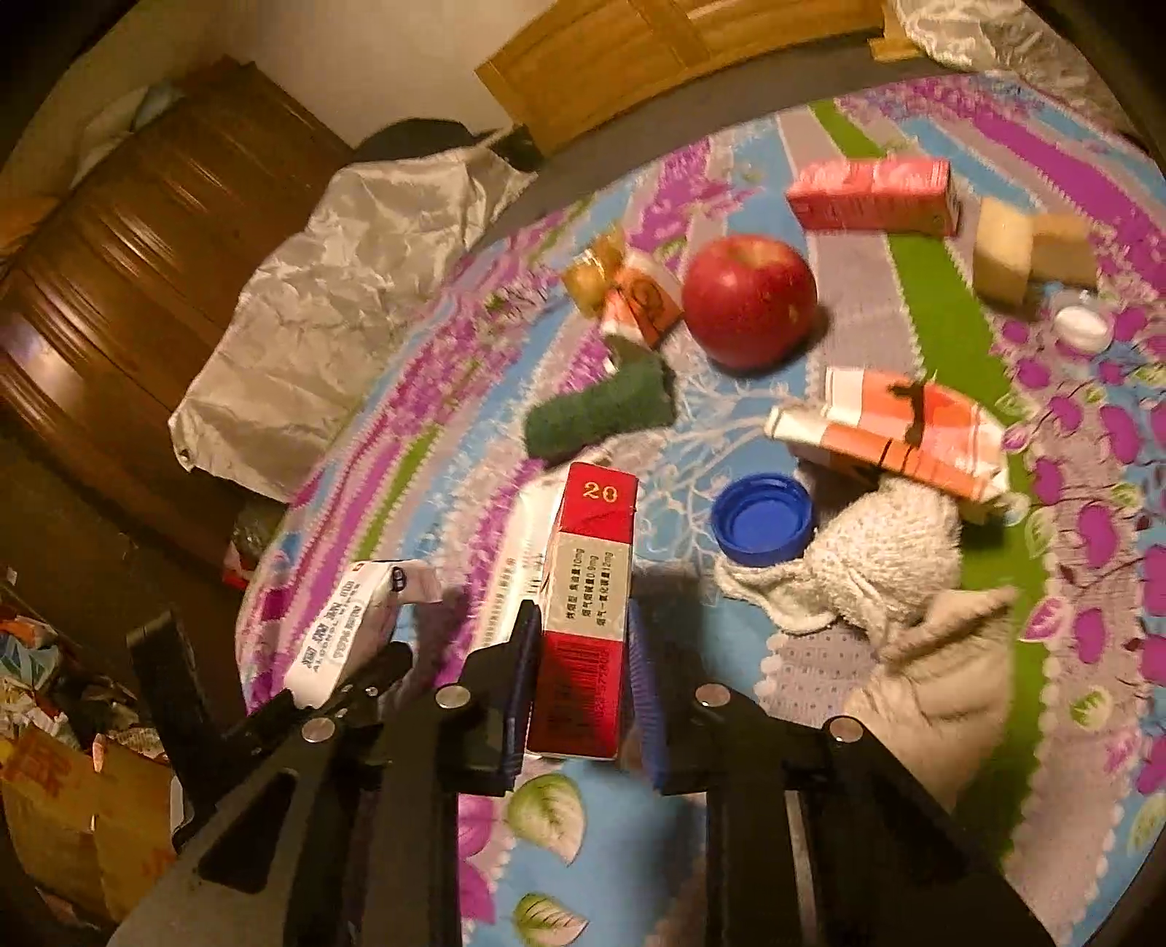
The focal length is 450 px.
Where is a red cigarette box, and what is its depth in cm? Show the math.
Position in the image: (587, 613)
Opposite edges: (541, 607), (626, 615)
Span in the image = sqrt((626 - 541)^2 + (615 - 607)^2) = 85 px
Physical span ≈ 2.3 cm
Depth = focal length * physical span / span in the image = 450 * 2.3 / 85 = 12.2 cm
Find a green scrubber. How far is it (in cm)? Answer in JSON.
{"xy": [598, 412], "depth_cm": 24.6}
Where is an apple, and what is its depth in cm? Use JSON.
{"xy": [751, 299], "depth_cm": 18.5}
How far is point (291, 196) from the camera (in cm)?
134.4
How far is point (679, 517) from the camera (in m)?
0.202
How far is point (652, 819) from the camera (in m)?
0.130
